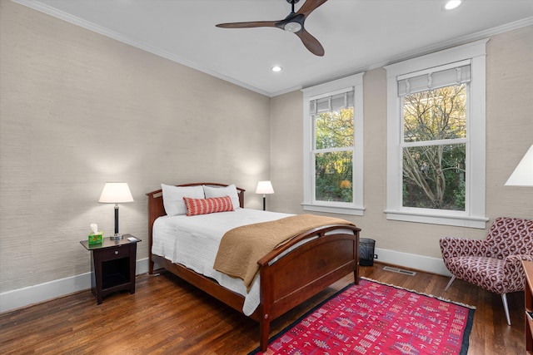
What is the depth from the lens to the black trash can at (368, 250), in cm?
364.3
